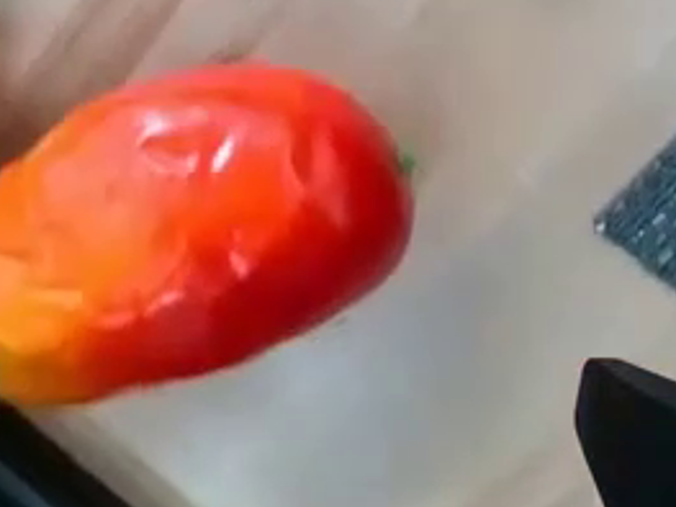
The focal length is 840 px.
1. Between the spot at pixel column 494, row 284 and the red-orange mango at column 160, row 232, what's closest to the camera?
The red-orange mango at column 160, row 232
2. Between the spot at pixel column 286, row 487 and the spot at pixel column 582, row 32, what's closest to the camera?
The spot at pixel column 582, row 32
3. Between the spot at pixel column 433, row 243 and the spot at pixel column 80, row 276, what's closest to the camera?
The spot at pixel column 80, row 276
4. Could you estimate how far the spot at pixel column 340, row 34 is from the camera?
Approximately 18.1 centimeters
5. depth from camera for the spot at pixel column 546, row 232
Approximately 18.7 centimeters
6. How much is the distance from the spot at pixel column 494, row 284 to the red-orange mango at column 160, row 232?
Approximately 8.1 centimeters
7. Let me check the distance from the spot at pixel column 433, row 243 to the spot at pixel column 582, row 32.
Approximately 5.3 centimeters
